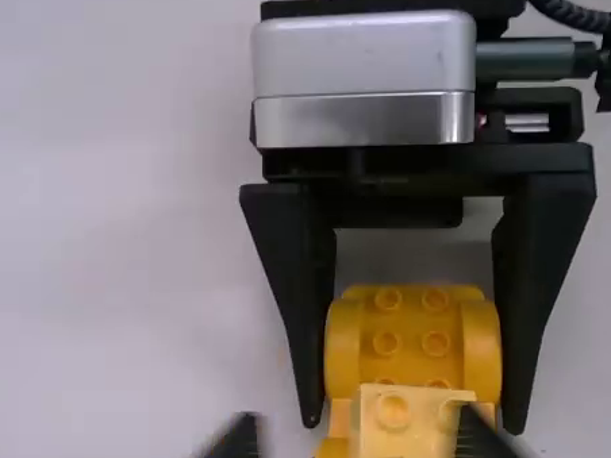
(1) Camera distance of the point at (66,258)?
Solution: 0.247 m.
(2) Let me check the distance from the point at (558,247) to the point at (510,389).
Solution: 0.046 m.
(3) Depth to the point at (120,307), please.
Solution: 0.226 m.
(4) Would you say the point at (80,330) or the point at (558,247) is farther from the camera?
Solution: The point at (80,330).
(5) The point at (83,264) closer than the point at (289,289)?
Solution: No.
